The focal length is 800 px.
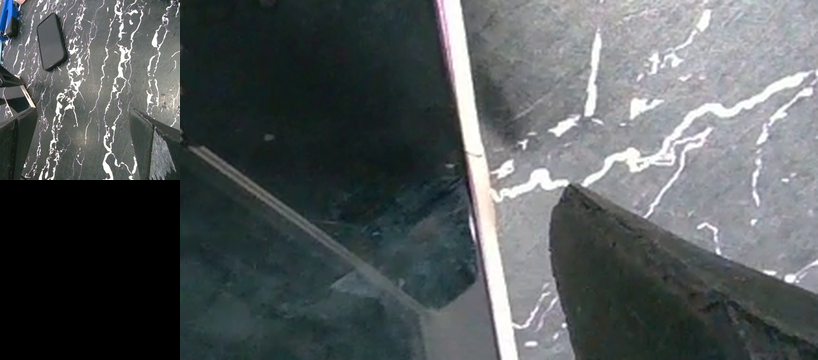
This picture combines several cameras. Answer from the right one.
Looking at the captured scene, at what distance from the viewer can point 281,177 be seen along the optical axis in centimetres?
14.4

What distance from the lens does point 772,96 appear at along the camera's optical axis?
173 millimetres

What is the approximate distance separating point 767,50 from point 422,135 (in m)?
0.070

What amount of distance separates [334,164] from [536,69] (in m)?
0.043

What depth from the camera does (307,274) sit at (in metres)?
0.157

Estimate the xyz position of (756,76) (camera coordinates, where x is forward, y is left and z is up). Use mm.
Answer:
(170, -49, 21)

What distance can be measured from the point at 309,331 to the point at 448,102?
59 mm

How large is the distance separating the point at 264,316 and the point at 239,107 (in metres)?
0.048

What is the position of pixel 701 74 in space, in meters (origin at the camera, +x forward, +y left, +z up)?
(0.166, -0.038, 0.021)

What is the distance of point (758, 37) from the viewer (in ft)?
0.541

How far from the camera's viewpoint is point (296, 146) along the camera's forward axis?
0.464 ft

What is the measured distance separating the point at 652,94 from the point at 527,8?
0.032 metres

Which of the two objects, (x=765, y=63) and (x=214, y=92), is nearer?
(x=214, y=92)

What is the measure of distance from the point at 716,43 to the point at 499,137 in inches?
1.75

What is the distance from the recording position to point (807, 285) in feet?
0.665

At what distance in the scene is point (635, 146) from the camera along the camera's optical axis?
172mm

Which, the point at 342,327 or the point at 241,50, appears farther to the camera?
the point at 342,327

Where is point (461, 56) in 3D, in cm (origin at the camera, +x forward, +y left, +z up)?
(14.0, 0.7, 2.2)

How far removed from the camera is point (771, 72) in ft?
0.557

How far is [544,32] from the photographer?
154mm
